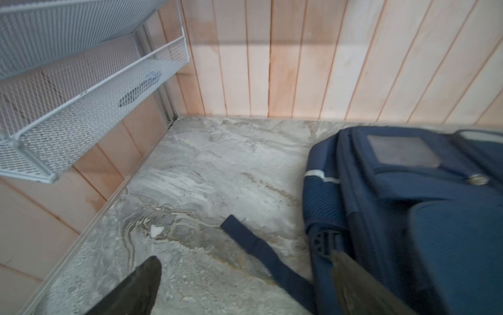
Operator: How far are the pincers' tips from the loose navy strap at (x=261, y=253)?
Robot: Distance is 15.2 centimetres.
